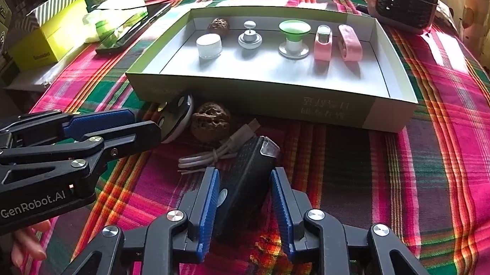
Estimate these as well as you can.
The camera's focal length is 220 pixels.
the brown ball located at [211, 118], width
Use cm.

3 centimetres

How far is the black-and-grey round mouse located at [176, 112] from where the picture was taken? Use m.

0.16 metres

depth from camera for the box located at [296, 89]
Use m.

0.14 metres

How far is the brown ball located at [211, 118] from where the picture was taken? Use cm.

14 centimetres

